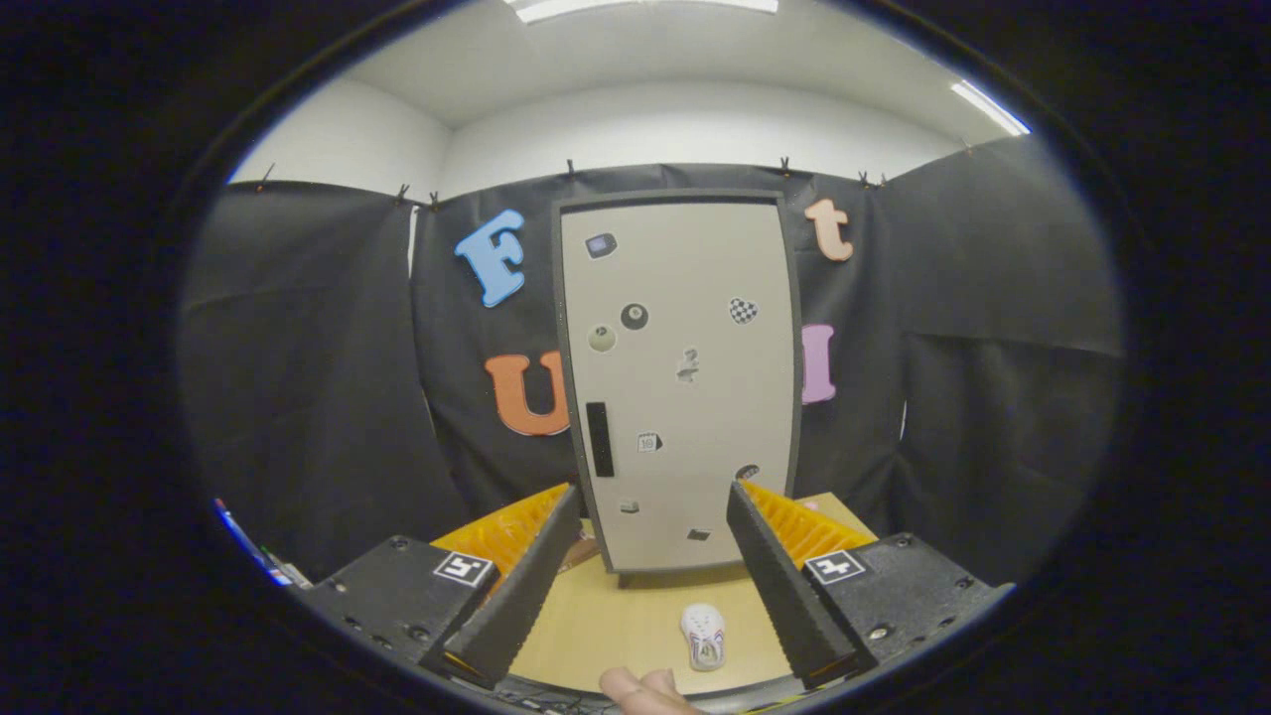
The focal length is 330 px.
### How far away from the viewer does the black vertical handle sit in mm? Roughly is fine.
537 mm.

### check: width of the tall grey shoe cabinet < 900 mm? Reply YES or NO.
YES.

